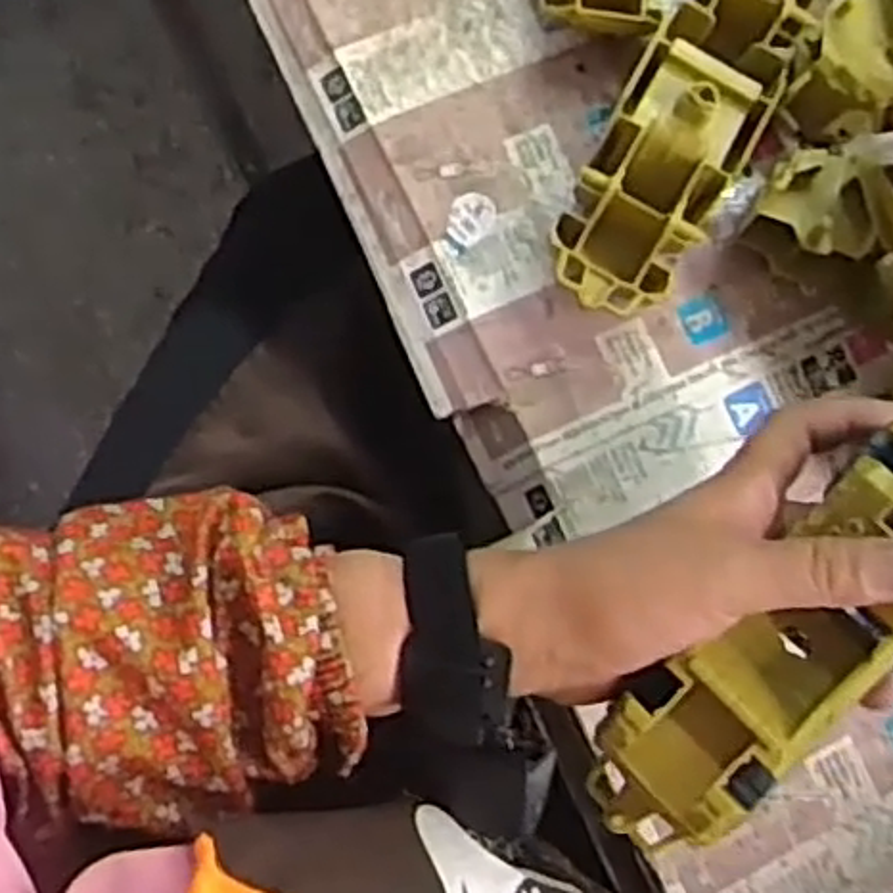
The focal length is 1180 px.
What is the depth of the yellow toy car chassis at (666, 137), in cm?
49.6
